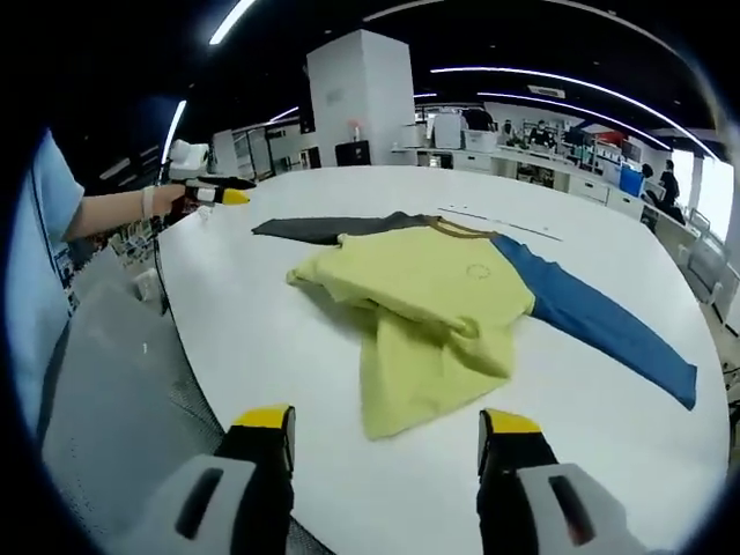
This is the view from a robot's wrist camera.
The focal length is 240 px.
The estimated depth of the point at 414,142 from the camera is 2.278 meters.
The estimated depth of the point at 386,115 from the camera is 2.355 meters.
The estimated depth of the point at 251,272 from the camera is 0.388 meters.
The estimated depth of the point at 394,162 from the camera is 2.725 meters.
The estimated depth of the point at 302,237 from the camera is 0.476 meters.
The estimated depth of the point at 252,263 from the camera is 0.417 meters.
